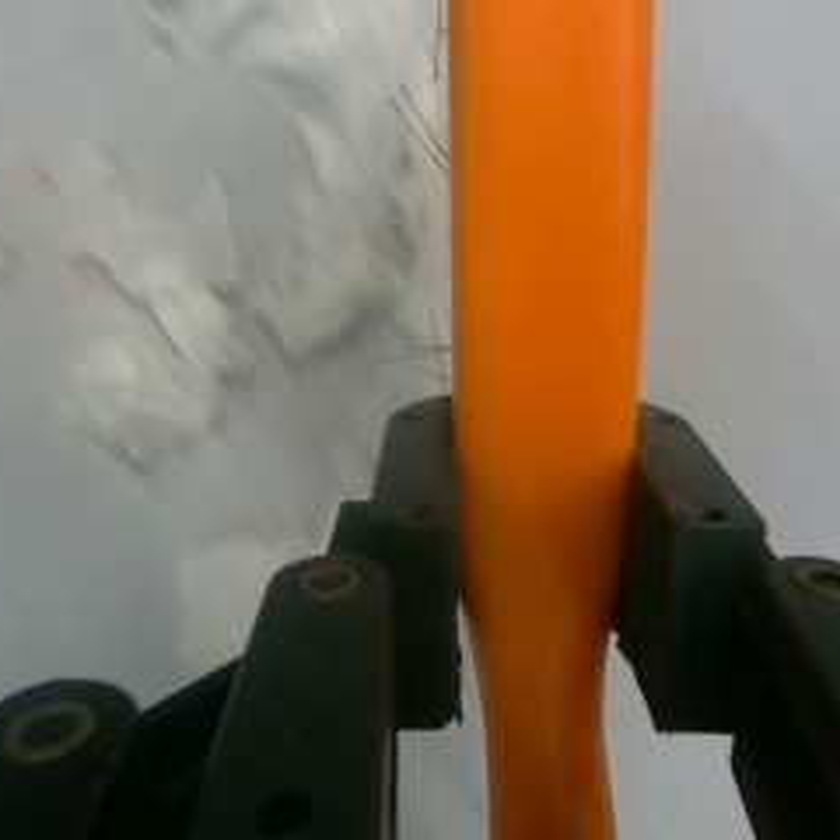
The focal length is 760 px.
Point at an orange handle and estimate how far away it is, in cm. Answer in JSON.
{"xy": [551, 57], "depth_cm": 7.8}
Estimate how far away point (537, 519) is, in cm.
8.8
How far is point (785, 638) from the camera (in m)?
0.07
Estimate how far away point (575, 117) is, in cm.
8.0
